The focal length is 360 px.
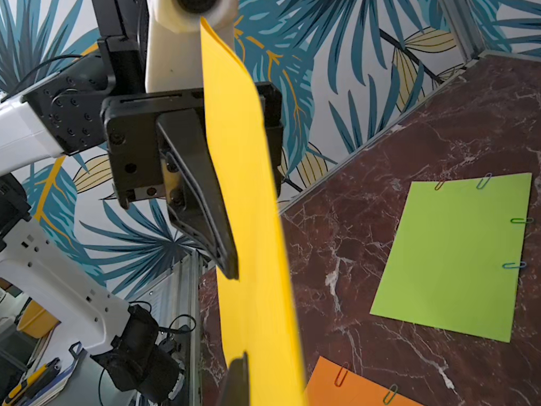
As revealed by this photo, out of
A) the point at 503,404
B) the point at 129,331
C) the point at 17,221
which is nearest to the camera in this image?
the point at 503,404

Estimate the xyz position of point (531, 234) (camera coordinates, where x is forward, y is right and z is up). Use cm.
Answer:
(42.2, 28.5, -3.0)

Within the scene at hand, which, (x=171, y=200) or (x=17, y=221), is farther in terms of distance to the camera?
(x=17, y=221)

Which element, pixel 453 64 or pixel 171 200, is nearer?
pixel 171 200

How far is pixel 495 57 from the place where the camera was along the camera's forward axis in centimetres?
66.7

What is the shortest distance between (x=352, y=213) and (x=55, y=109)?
477 millimetres

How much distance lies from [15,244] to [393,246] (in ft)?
1.578

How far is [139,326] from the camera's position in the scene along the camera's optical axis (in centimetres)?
52.0

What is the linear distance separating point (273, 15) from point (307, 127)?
22.4 centimetres

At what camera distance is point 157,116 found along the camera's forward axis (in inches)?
6.85

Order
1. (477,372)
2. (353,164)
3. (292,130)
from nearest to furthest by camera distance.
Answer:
1. (477,372)
2. (353,164)
3. (292,130)

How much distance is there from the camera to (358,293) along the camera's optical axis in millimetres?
509

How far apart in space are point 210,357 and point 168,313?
0.190 m

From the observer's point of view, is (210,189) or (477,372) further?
(477,372)

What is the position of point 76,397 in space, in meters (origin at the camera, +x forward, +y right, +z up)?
(0.735, -0.396, -0.362)

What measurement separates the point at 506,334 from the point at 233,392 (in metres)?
0.382

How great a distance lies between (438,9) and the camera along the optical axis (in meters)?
0.722

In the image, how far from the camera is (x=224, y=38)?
0.162 meters

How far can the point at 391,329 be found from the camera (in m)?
0.447

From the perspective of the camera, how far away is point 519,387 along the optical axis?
343 millimetres

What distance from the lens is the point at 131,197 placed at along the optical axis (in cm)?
21.2

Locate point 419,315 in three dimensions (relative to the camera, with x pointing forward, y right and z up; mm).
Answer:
(435, 168, -117)

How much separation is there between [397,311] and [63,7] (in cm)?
69.4
